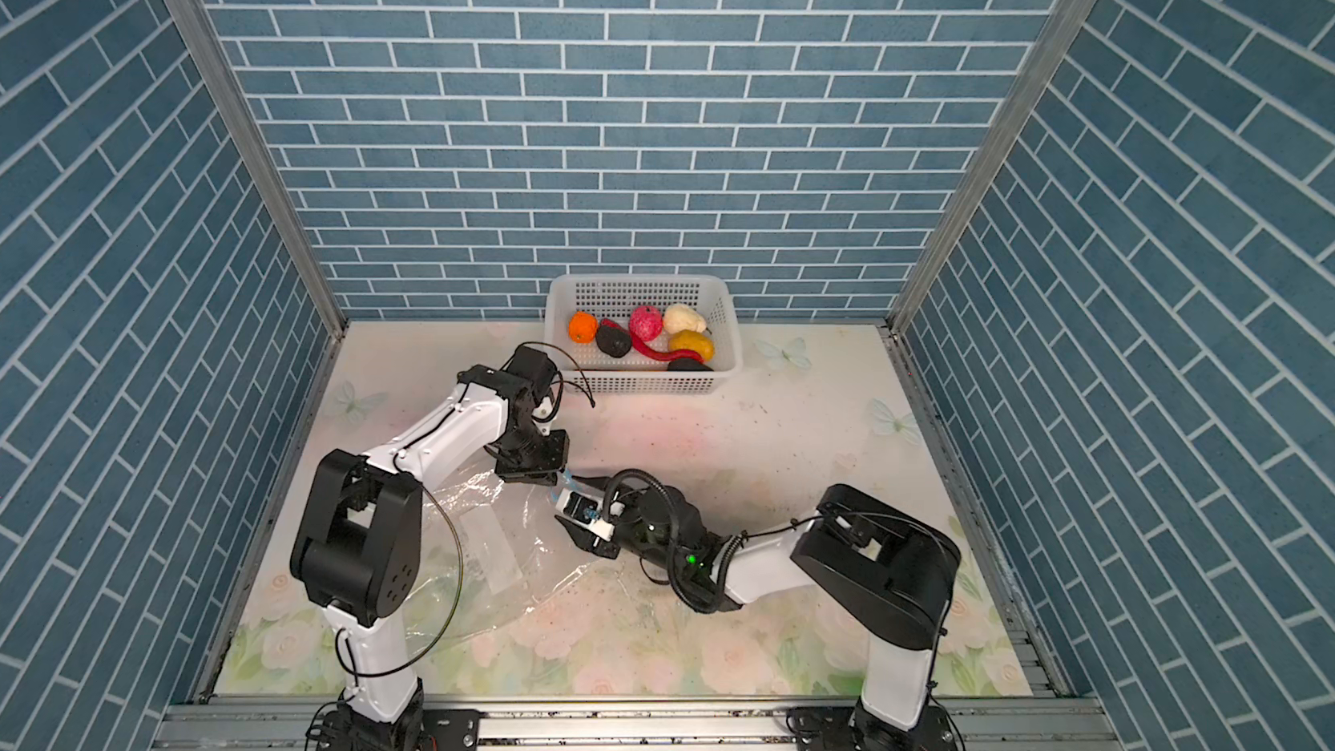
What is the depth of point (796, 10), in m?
0.813
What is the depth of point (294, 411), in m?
1.129
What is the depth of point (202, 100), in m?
0.861
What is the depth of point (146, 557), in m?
0.736
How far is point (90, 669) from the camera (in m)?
0.655
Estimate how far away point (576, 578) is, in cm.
85.2
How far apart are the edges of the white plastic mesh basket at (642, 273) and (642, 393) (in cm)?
24.2
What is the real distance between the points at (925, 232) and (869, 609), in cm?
86.5
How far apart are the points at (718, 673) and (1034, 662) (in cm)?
45.9
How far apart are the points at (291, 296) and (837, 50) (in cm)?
101.3
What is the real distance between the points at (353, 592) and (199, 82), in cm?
78.9
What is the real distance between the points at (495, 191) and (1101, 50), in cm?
88.8
